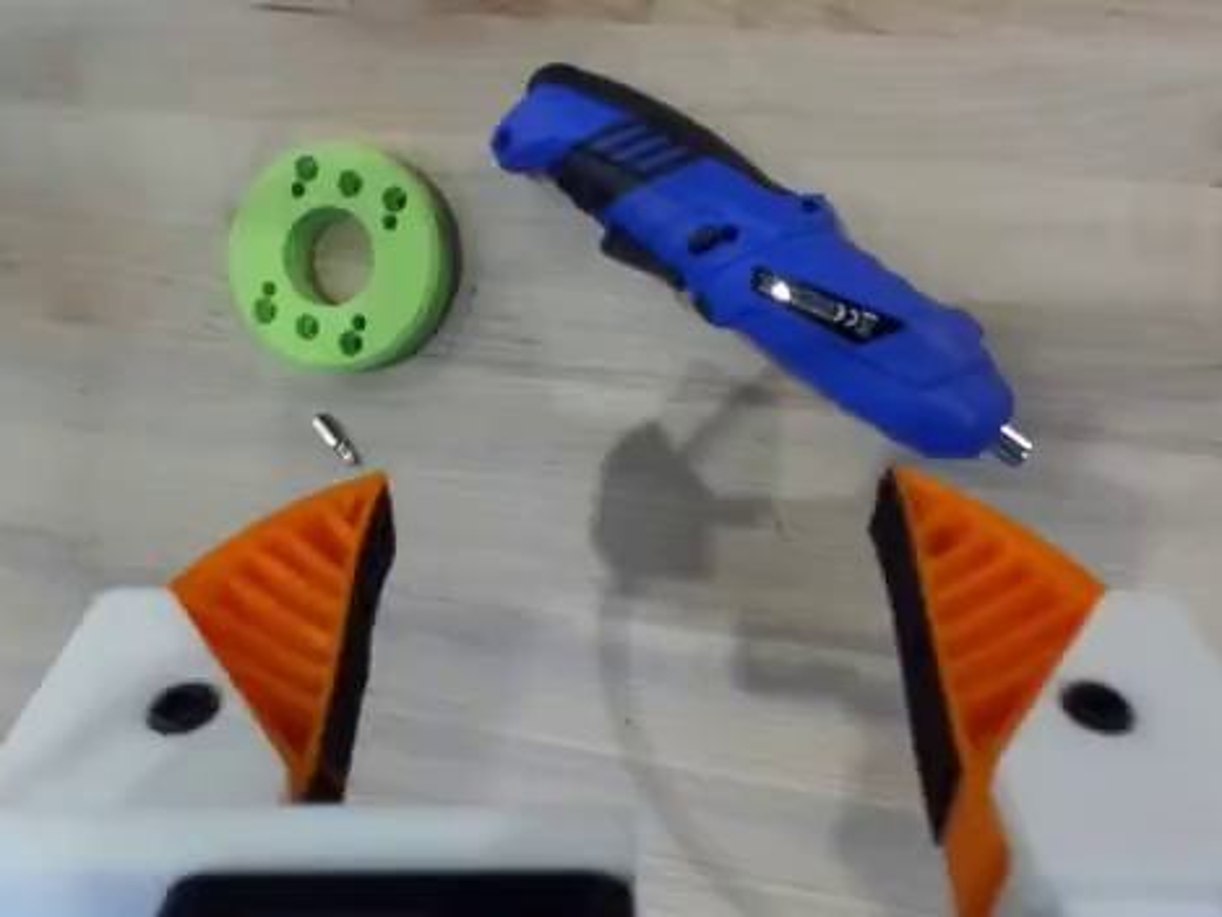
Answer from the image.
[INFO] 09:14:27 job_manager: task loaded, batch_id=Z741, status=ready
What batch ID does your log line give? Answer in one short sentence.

The batch ID is Z741.

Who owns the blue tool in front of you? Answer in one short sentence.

I can't tell who owns it from the photo.

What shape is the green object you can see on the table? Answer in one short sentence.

It is a round ring with a hole in the middle.

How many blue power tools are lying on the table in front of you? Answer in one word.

One

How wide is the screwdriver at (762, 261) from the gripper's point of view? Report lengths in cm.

5.4 cm.

